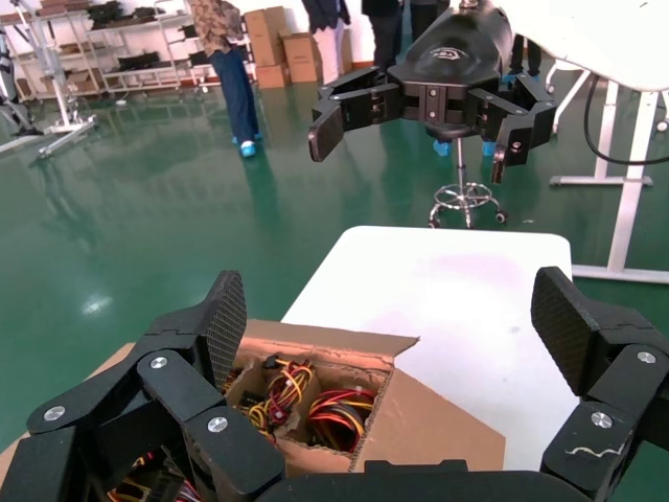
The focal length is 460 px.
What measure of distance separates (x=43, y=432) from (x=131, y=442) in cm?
1.9

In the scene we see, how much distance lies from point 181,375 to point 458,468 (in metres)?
0.062

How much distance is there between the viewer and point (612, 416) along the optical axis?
82 millimetres

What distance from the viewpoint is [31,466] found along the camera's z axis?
0.080 m

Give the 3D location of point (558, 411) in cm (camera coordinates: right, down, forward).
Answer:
(24.7, 17.7, 48.4)

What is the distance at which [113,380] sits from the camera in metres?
0.103

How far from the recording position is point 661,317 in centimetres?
153.2

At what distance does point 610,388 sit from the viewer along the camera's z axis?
91mm

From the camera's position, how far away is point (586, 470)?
0.234 ft

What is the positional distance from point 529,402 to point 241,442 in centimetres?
49.4

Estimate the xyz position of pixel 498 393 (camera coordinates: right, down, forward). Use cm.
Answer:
(18.6, 16.2, 50.4)

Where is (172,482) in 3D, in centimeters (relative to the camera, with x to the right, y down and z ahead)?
(-13.5, 19.5, 38.5)

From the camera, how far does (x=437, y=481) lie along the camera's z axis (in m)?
0.069

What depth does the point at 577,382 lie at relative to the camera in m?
0.123

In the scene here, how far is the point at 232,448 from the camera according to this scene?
0.265ft

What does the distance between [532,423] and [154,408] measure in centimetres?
47.2

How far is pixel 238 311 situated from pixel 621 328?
0.112m
